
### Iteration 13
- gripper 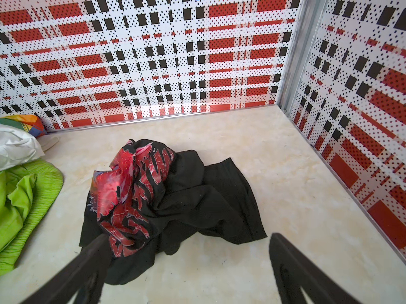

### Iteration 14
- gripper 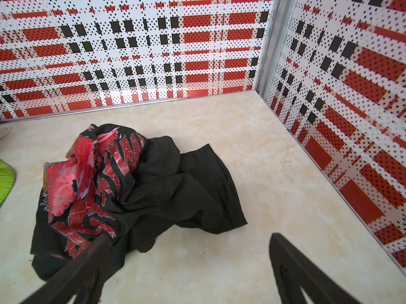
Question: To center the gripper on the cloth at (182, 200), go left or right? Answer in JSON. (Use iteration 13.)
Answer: {"estimate": "left"}

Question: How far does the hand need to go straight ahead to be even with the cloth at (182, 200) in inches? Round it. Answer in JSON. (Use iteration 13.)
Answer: {"estimate_in": 5}

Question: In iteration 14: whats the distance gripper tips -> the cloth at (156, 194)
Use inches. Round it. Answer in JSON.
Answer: {"estimate_in": 5}

